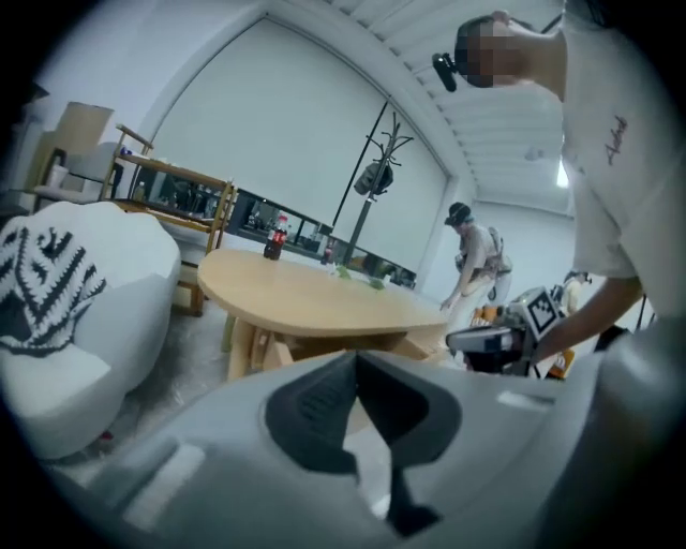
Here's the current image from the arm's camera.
[request] What's the camera depth reading for pixel (x=403, y=223)? (Unit: feet) Reply in plain English.
[reply] About 6.9ft from the camera.
[request] Is pixel (x=258, y=268) nearer than 1.7ft to the camera or not? Return a boolean.
[reply] true
[request] Next: pixel (x=453, y=192) or pixel (x=341, y=233), which is closer to the camera? Reply in plain English.
[reply] Should be pixel (x=341, y=233).
[request] I'd like the distance from the camera to pixel (x=442, y=282). (Unit: feet) Reply in plain English.
[reply] Pixel (x=442, y=282) sits about 9.2ft away.
[request] Quick one: depth of pixel (x=357, y=166)? (Unit: feet) Reply in plain English.
[reply] Its depth is about 4.9ft.
[request] So how far away from us is pixel (x=443, y=151) in this picture? (Unit: feet) Reply in plain English.
[reply] It's 6.6ft away.
